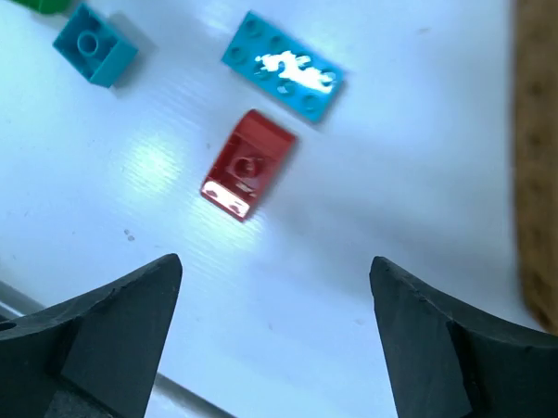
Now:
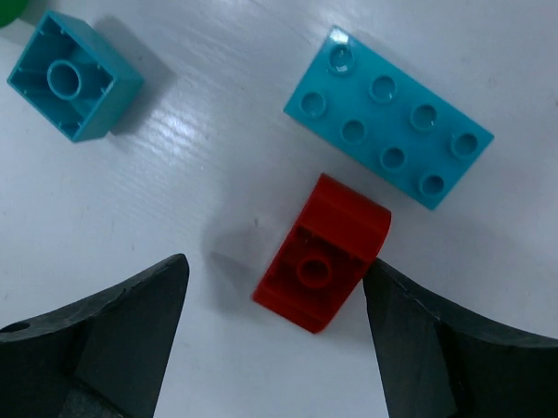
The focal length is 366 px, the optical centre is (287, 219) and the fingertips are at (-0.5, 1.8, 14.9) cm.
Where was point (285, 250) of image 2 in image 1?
[224, 151]
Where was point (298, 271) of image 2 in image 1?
[233, 166]
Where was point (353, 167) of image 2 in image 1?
[268, 102]
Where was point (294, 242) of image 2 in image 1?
[230, 145]
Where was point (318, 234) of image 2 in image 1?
[244, 139]
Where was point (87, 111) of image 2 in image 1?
[100, 63]
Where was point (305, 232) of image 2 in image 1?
[237, 138]
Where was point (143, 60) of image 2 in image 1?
[138, 39]
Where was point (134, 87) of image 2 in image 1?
[131, 53]
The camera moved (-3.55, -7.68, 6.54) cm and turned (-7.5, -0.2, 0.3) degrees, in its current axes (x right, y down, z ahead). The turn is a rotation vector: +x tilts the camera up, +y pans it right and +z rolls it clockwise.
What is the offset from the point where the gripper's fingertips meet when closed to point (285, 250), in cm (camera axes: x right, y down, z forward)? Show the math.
In image 1: (224, 151)
Lens distortion: small
Corrected for the turn = (224, 151) rotated by (7.5, 0.2, -0.3) degrees = (223, 100)
Disparity in y = 100 - 250 = -150 px
Pixels from centre = 100 - 219 = -119 px
Depth = (focal length * move down - pixels from centre * move ahead) / disparity = (366 * (-7.68) - (-119) * 6.54) / (-150) = (-2810.88 - (-778.26)) / (-150) = -2032.62 / (-150) = 13.6 cm
Right of the camera = (x - centre x) * depth / focal length = (285 - 287) * 13.6 / 366 = -0.1 cm
Down from the camera = (y - centre y) * depth / focal length = (250 - 219) * 13.6 / 366 = 1.2 cm
From the fingertips = (right, down, depth) - fingertips = (-0.1, 1.2, 13.6) - (-0.5, 1.8, 14.9) = (0.4, -0.6, -1.3) cm
Between the fingers? maybe
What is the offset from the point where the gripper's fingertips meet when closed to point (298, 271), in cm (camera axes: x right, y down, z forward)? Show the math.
In image 1: (233, 166)
Lens distortion: small
Corrected for the turn = (233, 166) rotated by (7.5, 0.2, -0.3) degrees = (232, 116)
Disparity in y = 116 - 271 = -155 px
Pixels from centre = 116 - 219 = -103 px
Depth = (focal length * move down - pixels from centre * move ahead) / disparity = (366 * (-7.68) - (-103) * 6.54) / (-155) = (-2810.88 - (-673.62)) / (-155) = -2137.26 / (-155) = 13.8 cm
Right of the camera = (x - centre x) * depth / focal length = (298 - 287) * 13.8 / 366 = 0.4 cm
Down from the camera = (y - centre y) * depth / focal length = (271 - 219) * 13.8 / 366 = 2.0 cm
From the fingertips = (right, down, depth) - fingertips = (0.4, 2.0, 13.8) - (-0.5, 1.8, 14.9) = (0.9, 0.2, -1.1) cm
Between the fingers? yes
